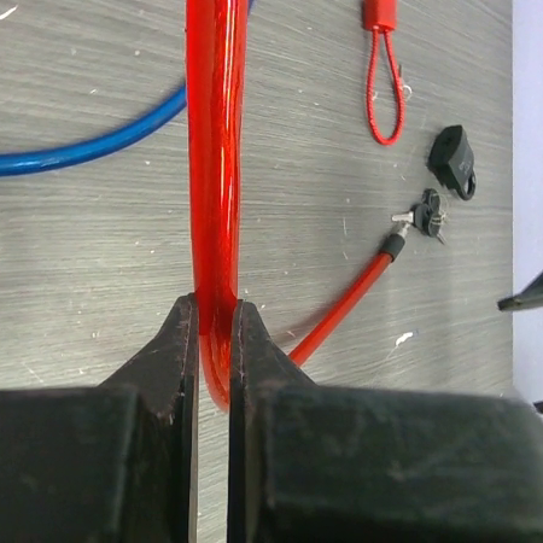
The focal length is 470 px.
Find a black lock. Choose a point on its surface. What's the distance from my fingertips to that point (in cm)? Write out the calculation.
Where the fingertips would meet: pixel (211, 309), depth ~ 14.9 cm
Black lock: pixel (450, 159), depth ~ 50.2 cm
Ahead = object depth - fingertip depth = 50.2 - 14.9 = 35.3 cm
Right of the fingertips ~ 25.0 cm
Down from the fingertips ~ -11.9 cm
Straight-line distance = sqrt(ahead**2 + right**2 + down**2) = sqrt(35.3**2 + 25.0**2 + (-11.9)**2) = 44.9 cm
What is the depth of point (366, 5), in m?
0.442
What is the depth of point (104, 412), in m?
0.034
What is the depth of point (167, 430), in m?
0.046
